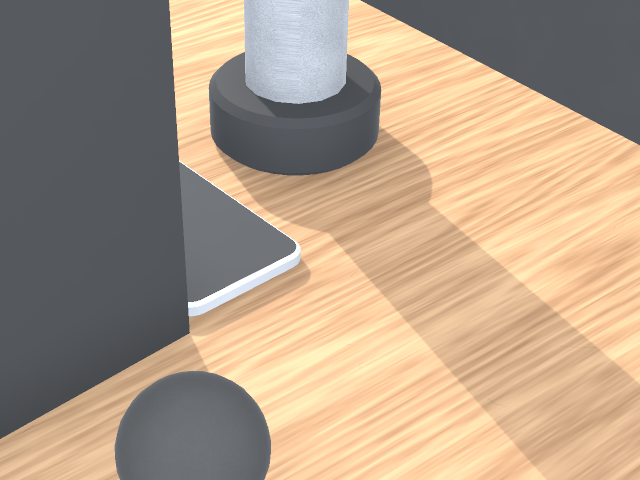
> the depth at pixel (230, 0), in cm? Number only.
76.9
> How far is pixel (551, 17) from me, looking through this camera, in cm? Number only.
75.1
> How far away does pixel (601, 295) sit from the point where this was shot, in cm? Number only.
50.8
> What's the depth of pixel (195, 302) in this frame, in cm? Number only.
48.5
